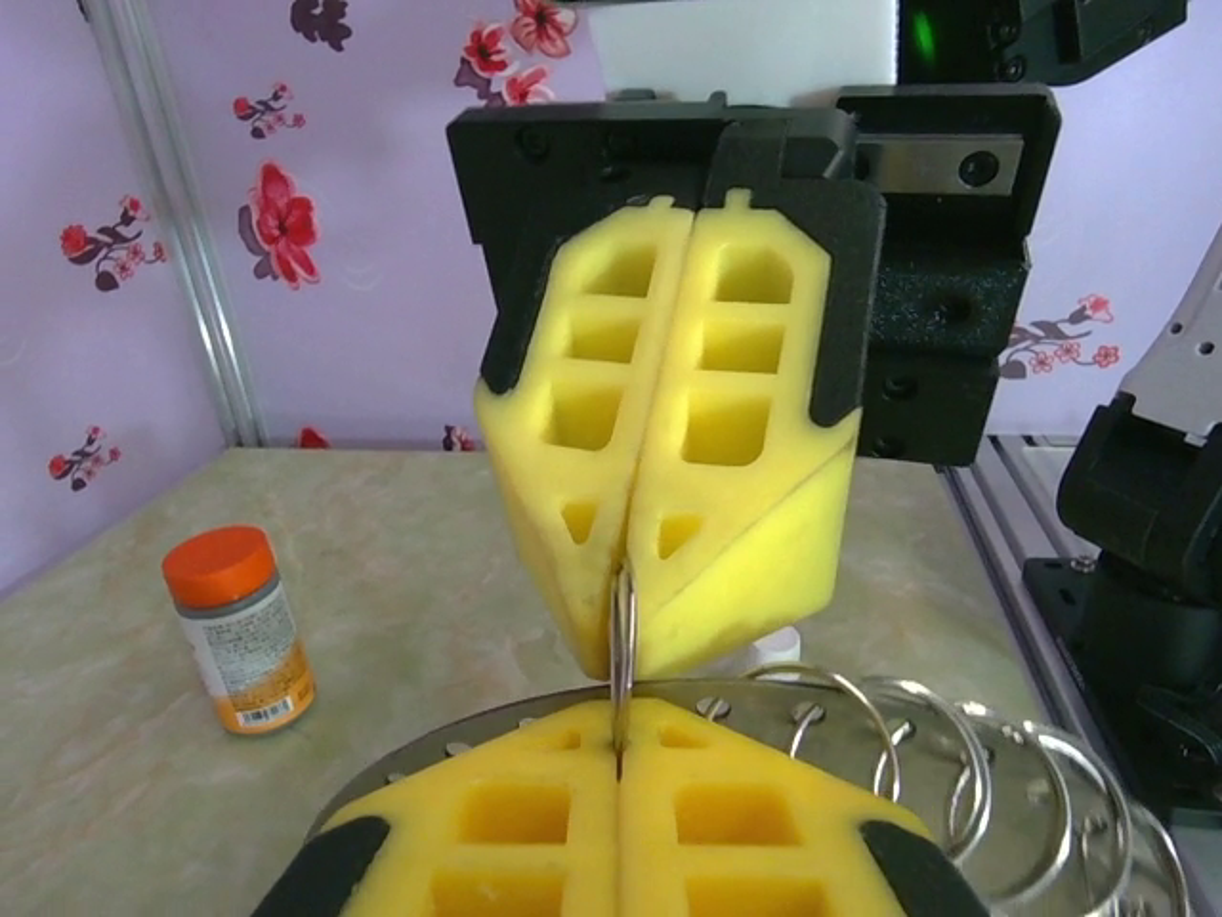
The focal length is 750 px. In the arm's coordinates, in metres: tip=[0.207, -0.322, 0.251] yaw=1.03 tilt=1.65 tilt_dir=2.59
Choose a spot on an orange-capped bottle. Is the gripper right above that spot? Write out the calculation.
Orange-capped bottle: at (222, 577)
Where the gripper would land: (619, 692)
Offset right in the image ~ -0.212 m
Offset up in the image ~ 0.238 m
Image right, in the arm's axes = (cos(yaw), sin(yaw)) = (cos(1.03), sin(1.03)) = (0.515, 0.857)
Image up, in the arm's axes = (-sin(yaw), cos(yaw)) = (-0.857, 0.515)
Move = offset right * image right + offset up * image up = -0.212 * (0.515, 0.857) + 0.238 * (-0.857, 0.515) = (-0.313, -0.059) m
Target = tip + move = (0.207, -0.322) + (-0.313, -0.059) = (-0.106, -0.381) m
Distance to move = sqrt((-0.313)**2 + (-0.059)**2) = 0.319 m
Lined up (within 0.02 m)? 0.319 >= 0.02, so no
